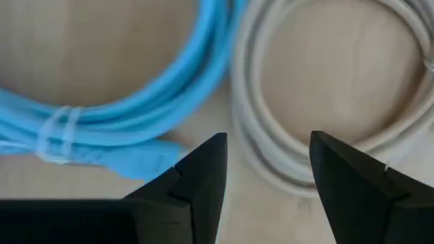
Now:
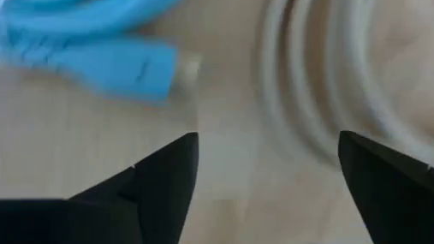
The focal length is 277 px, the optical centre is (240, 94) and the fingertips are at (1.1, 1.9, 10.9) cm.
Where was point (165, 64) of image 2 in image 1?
[173, 157]
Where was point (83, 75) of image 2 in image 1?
[119, 168]
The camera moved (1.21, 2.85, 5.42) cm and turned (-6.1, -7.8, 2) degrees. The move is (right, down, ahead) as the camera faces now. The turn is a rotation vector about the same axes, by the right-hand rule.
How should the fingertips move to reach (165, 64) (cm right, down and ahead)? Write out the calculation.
In image 1: (173, 157)
Lens distortion: small
Without the rotation = (173, 157) rotated by (6.1, 7.8, -2) degrees = (214, 127)
Disparity in y = 127 - 64 = 63 px
Pixels from centre = 127 - 94 = 33 px
Depth = (focal length · move down - pixels from centre · move ahead) / disparity = (277 · 2.85 - 33 · 5.42) / 63 = (789.45 - 178.86) / 63 = 610.59 / 63 = 9.7 cm
Right of the camera = (x - centre x) · depth / focal length = (165 - 240) · 9.7 / 277 = -2.6 cm
Down from the camera = (y - centre y) · depth / focal length = (64 - 94) · 9.7 / 277 = -1.1 cm
Offset = (right, down, depth) - fingertips = (-2.6, -1.1, 9.7) - (1.1, 1.9, 10.9) = (-3.7, -3.0, -1.2) cm
Between the fingers? no
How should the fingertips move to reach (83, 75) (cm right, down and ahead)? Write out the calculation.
In image 1: (119, 168)
Lens distortion: small
Without the rotation = (119, 168) rotated by (6.1, 7.8, -2) degrees = (166, 138)
Disparity in x = 166 - 83 = 83 px
Pixels from centre = 166 - 240 = -74 px
Depth = (focal length · move right - pixels from centre · move ahead) / disparity = (277 · 1.21 - (-74) · 5.42) / 83 = (335.17 - (-401.08)) / 83 = 736.25 / 83 = 8.9 cm
Right of the camera = (x - centre x) · depth / focal length = (83 - 240) · 8.9 / 277 = -5.0 cm
Down from the camera = (y - centre y) · depth / focal length = (75 - 94) · 8.9 / 277 = -0.6 cm
Offset = (right, down, depth) - fingertips = (-5.0, -0.6, 8.9) - (1.1, 1.9, 10.9) = (-6.1, -2.5, -2.0) cm
Between the fingers? no
